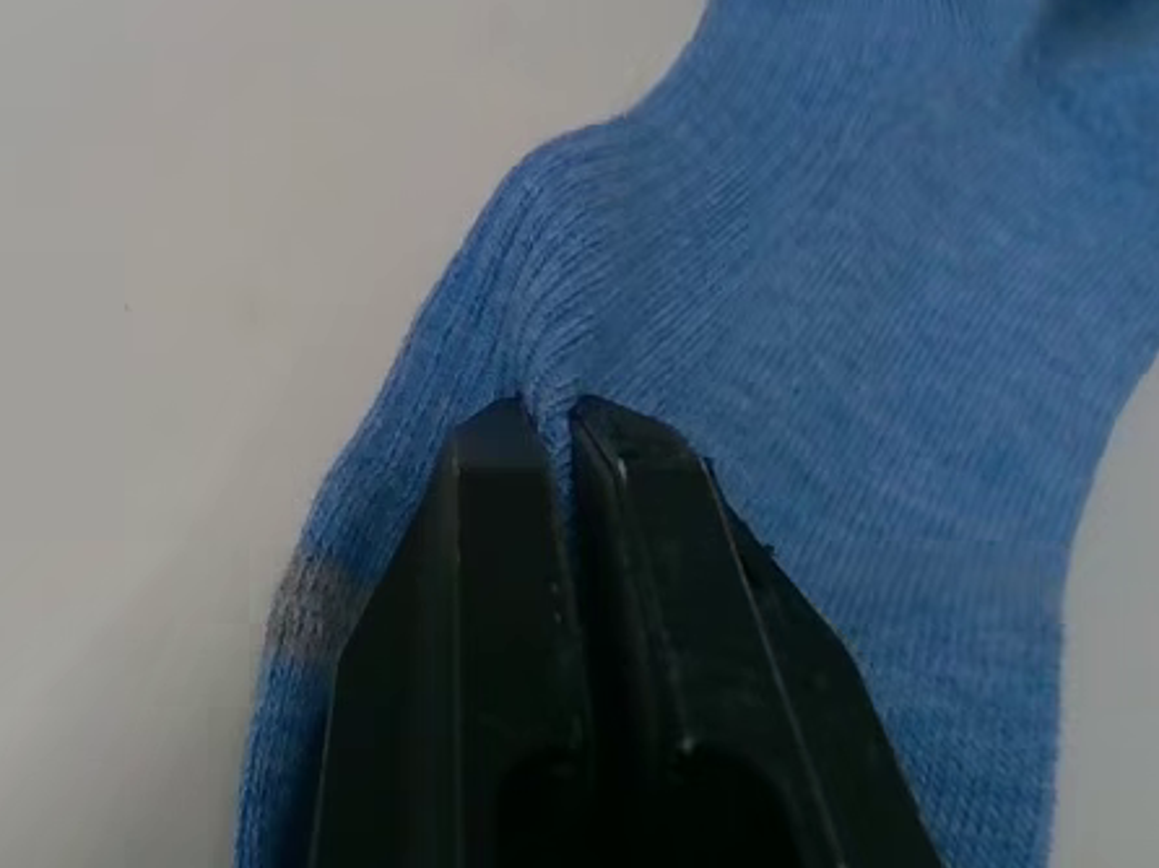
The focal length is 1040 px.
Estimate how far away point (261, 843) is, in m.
0.090
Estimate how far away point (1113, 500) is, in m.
0.113
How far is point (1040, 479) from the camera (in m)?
0.110
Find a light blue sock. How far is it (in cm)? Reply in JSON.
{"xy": [944, 162], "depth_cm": 13.6}
